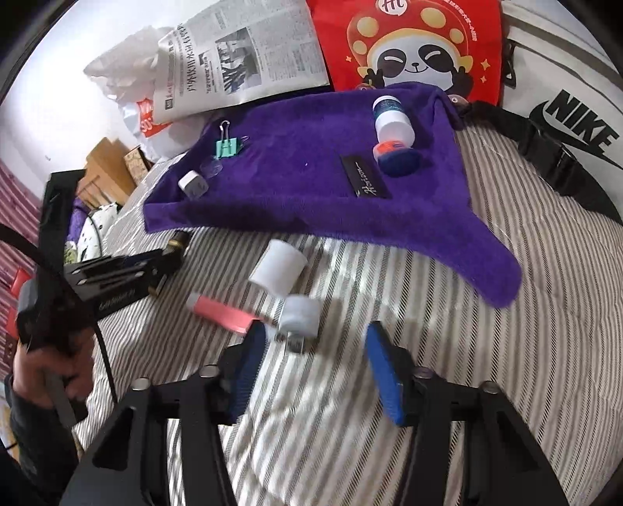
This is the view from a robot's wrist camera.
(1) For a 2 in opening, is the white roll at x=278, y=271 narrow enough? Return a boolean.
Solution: True
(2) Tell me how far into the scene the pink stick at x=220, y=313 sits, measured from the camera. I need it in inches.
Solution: 6.3 in.
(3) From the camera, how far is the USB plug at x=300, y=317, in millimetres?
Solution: 132 mm.
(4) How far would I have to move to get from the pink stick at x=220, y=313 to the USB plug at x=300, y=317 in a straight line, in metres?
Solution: 0.066 m.
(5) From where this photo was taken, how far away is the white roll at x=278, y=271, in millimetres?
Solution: 148 mm.
